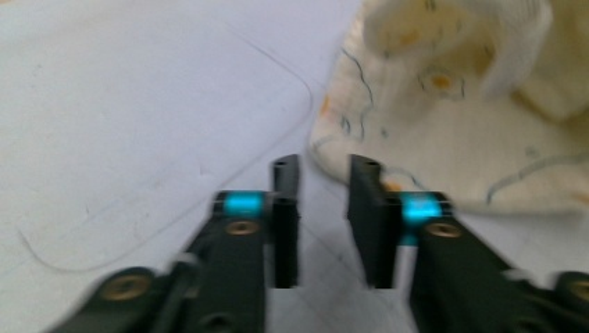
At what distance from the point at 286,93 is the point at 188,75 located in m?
0.06

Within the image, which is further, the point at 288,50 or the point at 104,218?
the point at 288,50

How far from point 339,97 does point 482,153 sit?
0.07 meters

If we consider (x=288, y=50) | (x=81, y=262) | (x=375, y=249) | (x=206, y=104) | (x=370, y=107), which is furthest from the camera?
(x=288, y=50)

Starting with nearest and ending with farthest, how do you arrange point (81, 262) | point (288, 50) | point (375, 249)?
point (375, 249) → point (81, 262) → point (288, 50)

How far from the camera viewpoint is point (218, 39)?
192mm

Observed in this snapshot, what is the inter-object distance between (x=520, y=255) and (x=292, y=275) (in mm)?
95

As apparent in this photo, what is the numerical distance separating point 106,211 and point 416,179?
0.413ft

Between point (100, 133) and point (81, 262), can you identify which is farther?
point (100, 133)

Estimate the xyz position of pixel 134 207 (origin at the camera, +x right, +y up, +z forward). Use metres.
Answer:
(-0.067, -0.017, 0.126)

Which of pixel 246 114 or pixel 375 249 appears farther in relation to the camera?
pixel 246 114

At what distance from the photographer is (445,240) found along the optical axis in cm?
6.5

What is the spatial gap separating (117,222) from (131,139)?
0.04 meters

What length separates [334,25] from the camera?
203mm

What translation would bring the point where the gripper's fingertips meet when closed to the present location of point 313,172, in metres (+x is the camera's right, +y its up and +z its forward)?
(-0.002, 0.005, 0.016)

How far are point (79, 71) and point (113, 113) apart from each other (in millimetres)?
45

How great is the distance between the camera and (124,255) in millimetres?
114

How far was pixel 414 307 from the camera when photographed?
6.8cm

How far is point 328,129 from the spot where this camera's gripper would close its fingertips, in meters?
0.03

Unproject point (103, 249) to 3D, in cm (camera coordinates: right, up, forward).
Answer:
(-7.4, -3.2, 11.6)

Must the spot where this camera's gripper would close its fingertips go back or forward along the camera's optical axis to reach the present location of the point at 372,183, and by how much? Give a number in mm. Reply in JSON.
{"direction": "back", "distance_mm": 34}

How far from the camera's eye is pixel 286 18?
0.21m

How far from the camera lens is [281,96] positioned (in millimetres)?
164

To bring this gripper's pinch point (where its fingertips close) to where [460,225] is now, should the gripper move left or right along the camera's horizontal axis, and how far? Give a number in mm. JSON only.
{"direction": "right", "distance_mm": 28}

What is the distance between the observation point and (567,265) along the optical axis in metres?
0.11

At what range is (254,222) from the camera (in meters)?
0.07

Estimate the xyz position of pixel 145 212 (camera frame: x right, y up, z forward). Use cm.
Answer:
(-6.2, -1.9, 12.4)
